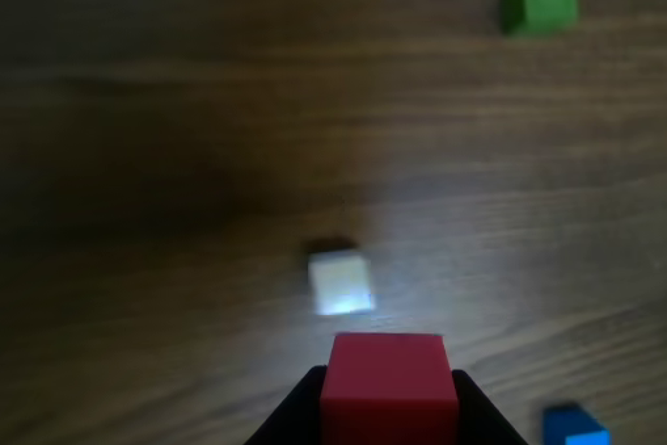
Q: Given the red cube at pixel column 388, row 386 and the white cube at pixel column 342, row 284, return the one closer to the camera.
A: The red cube is closer.
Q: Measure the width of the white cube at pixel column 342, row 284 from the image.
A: About 2.8 centimeters, judging by the image.
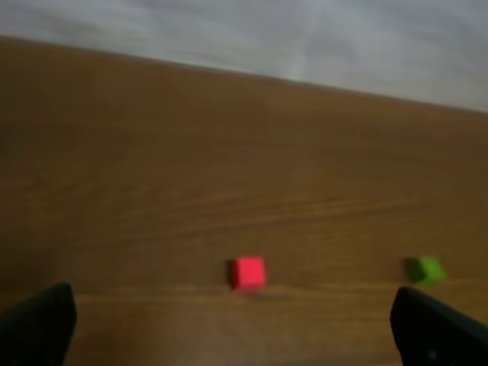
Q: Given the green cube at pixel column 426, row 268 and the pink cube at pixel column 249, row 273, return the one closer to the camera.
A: The pink cube is closer.
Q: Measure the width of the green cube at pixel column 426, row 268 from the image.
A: About 4.8 centimeters, judging by the image.
